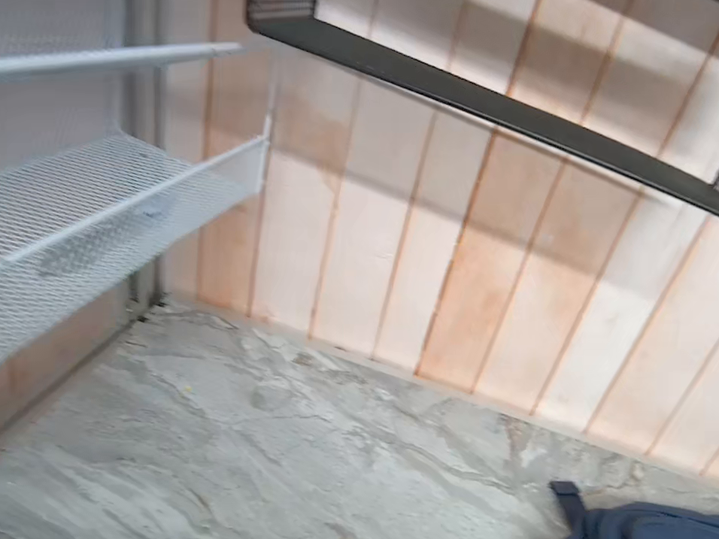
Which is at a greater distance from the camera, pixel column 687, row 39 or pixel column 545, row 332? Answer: pixel column 545, row 332
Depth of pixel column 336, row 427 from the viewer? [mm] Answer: 427
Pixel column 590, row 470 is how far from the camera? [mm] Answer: 438
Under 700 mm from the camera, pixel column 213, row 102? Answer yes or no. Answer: yes
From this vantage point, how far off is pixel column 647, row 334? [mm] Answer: 467
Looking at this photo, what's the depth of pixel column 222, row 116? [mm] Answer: 504
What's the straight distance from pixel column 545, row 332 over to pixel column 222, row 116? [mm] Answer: 357
